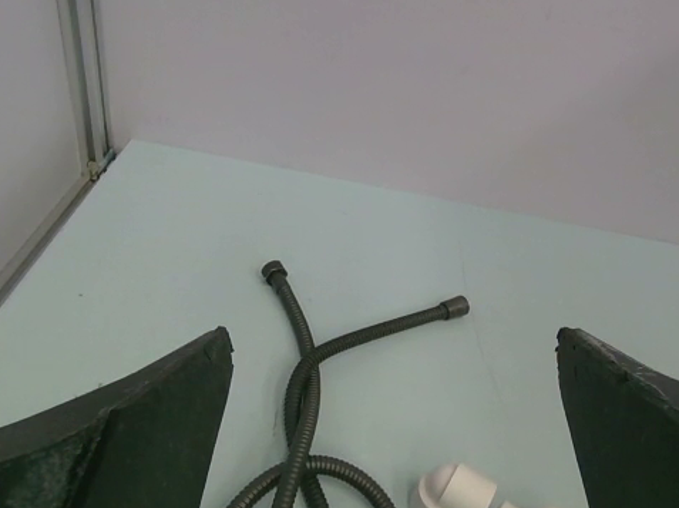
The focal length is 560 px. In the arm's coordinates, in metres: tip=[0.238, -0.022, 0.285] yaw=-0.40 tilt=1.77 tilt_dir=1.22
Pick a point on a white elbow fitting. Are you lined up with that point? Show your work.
White elbow fitting: pixel (453, 494)
Where the gripper would land, going straight down: below the picture
Error right in the picture ~ 0.090 m
Error up in the picture ~ 0.095 m
Picture right, in the arm's axes = (cos(yaw), sin(yaw)) = (cos(-0.40), sin(-0.40)) = (0.921, -0.389)
Picture up, in the arm's axes = (-sin(yaw), cos(yaw)) = (0.389, 0.921)
Move = error right * picture right + error up * picture up = 0.090 * (0.921, -0.389) + 0.095 * (0.389, 0.921) = (0.120, 0.052) m
Target = tip + move = (0.238, -0.022) + (0.120, 0.052) = (0.358, 0.030) m
Distance to move = sqrt(0.120**2 + 0.052**2) = 0.131 m
Lined up (within 0.02 m)? 0.131 >= 0.02, so no
